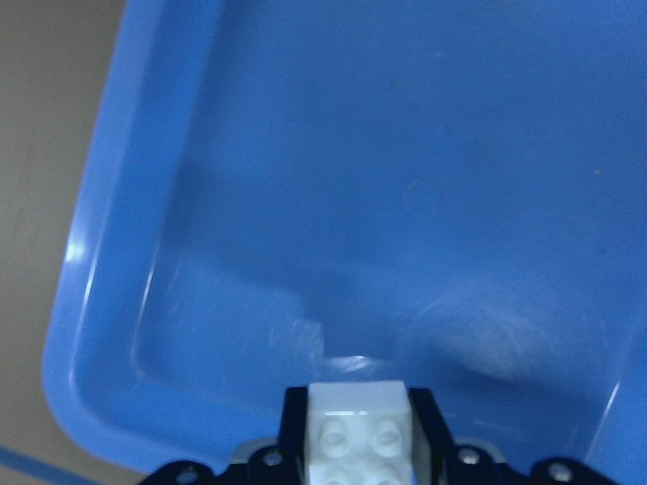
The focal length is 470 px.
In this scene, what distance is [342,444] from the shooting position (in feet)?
0.391

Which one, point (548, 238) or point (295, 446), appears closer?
point (295, 446)

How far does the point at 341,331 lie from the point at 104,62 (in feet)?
0.488

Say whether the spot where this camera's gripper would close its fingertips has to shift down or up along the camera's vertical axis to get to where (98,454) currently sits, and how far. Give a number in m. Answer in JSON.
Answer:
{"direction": "down", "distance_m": 0.037}

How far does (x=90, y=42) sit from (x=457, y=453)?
19.9cm

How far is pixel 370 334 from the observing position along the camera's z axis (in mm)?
202

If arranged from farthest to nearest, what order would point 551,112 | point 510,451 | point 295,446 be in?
point 510,451
point 551,112
point 295,446

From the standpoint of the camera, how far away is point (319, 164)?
0.193m

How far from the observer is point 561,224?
0.631 ft

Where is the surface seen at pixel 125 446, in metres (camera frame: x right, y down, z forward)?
(-0.091, 0.091, 0.212)

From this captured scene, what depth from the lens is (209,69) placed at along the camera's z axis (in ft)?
0.621

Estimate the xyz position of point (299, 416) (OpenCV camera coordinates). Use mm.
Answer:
(-7, 48, 130)

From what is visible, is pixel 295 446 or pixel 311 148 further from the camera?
pixel 311 148

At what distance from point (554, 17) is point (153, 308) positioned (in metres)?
0.202

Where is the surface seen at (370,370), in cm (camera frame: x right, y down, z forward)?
(1.9, 5.5, 20.4)

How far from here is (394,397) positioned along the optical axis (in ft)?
0.449

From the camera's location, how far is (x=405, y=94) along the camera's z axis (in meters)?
0.187

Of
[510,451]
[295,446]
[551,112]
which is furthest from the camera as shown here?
[510,451]

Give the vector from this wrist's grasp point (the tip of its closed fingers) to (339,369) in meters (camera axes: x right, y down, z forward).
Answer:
(-0.007, -0.003, 0.045)

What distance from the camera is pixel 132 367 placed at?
208mm

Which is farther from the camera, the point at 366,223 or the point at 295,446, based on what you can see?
the point at 366,223

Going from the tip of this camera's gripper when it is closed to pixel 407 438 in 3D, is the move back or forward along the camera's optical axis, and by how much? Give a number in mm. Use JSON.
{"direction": "back", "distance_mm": 30}

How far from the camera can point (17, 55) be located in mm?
190

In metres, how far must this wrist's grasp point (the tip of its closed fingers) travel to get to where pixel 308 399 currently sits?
0.031

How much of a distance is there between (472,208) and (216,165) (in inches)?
4.21

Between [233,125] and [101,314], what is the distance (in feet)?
0.328

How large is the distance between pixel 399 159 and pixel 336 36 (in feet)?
0.179
